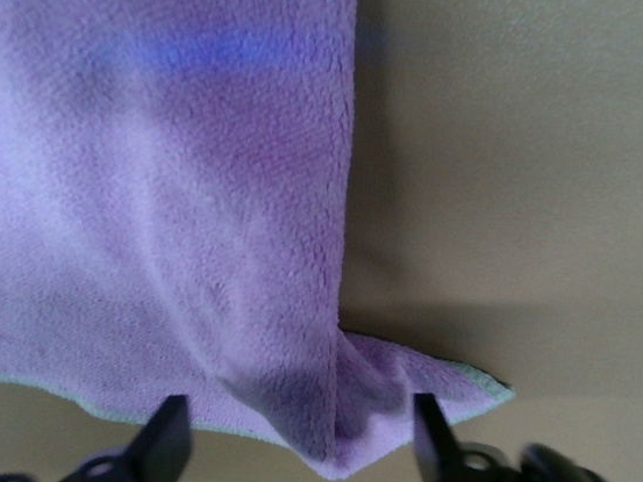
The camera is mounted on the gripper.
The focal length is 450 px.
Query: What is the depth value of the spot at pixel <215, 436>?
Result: Approximately 197mm.
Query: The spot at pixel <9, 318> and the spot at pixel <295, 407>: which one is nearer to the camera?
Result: Going with the spot at pixel <295, 407>.
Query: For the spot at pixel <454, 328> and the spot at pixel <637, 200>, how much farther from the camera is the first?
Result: The gap is 29mm.
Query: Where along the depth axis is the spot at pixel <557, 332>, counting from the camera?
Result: Approximately 151mm.
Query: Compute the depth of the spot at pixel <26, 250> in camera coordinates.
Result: I'd say 159mm.
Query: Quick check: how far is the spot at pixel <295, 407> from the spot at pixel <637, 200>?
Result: Somewhere around 119mm.
